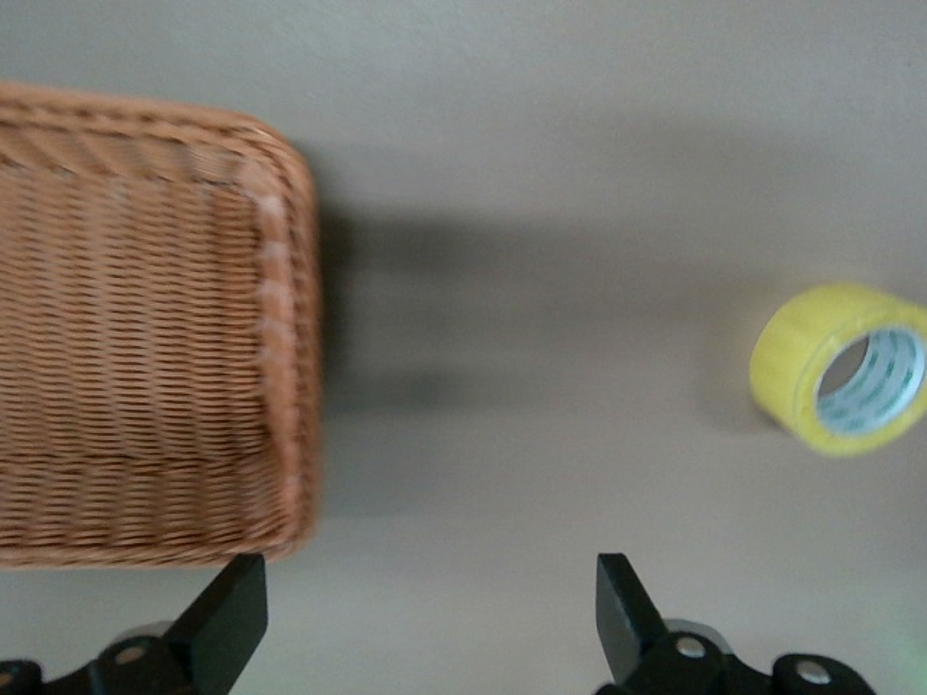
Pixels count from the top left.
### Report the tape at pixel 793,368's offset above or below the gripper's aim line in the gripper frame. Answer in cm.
3.6 up

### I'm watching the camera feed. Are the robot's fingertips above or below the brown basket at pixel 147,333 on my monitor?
below

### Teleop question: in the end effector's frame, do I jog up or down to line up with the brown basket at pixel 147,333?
up

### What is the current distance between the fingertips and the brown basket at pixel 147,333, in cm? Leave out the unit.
24.6

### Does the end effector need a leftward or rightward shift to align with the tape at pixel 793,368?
right

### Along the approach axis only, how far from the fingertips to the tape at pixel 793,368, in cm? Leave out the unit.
19.8

